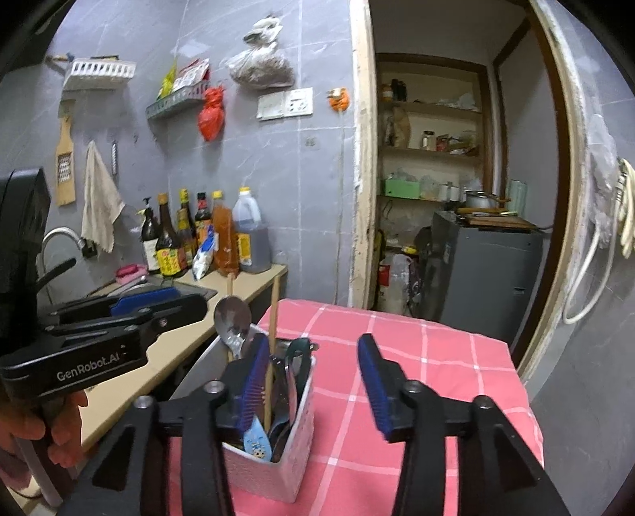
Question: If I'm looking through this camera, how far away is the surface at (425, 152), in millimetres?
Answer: roughly 1633 mm

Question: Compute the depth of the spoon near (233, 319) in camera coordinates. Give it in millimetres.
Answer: roughly 185 mm

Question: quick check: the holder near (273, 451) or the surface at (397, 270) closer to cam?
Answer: the holder near (273, 451)

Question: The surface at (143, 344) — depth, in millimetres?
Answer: roughly 86 mm

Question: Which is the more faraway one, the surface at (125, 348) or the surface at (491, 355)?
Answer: the surface at (491, 355)

